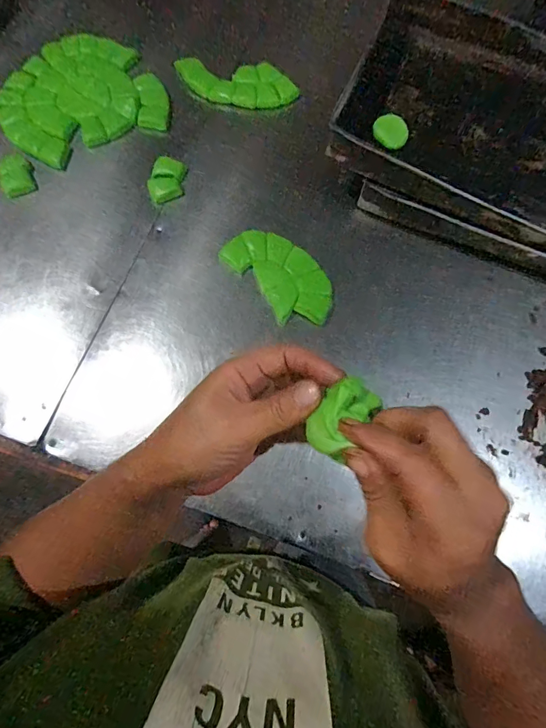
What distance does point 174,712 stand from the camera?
0.206 m

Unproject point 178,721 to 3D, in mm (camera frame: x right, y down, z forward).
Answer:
(-48, 182, 203)

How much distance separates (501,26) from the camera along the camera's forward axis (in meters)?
0.734

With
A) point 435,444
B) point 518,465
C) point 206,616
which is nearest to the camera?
point 435,444

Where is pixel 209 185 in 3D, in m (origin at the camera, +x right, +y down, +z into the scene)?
(-0.114, -0.324, 0.725)

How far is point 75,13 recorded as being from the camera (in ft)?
3.035

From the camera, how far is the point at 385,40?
68.9cm

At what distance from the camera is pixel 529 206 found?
2.181 ft

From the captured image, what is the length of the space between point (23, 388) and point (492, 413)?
0.729m

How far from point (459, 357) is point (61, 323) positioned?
64.9cm

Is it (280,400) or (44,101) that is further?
(44,101)

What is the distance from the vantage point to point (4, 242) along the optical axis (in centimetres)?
67.5

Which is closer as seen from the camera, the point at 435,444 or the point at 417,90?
the point at 435,444

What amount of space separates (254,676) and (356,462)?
16.3 centimetres

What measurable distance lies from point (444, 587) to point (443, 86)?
0.842 meters

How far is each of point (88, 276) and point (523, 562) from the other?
2.594 ft

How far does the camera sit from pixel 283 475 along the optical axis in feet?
1.935

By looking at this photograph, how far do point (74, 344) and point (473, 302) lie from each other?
2.185 feet

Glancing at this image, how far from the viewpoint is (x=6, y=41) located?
84.7cm

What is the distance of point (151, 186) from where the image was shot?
2.353ft

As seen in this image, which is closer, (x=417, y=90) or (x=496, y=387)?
(x=496, y=387)

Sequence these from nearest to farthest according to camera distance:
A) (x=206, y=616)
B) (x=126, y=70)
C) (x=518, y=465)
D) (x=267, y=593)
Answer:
1. (x=206, y=616)
2. (x=267, y=593)
3. (x=518, y=465)
4. (x=126, y=70)

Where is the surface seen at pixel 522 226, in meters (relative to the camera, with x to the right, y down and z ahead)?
(0.403, -0.223, 0.647)
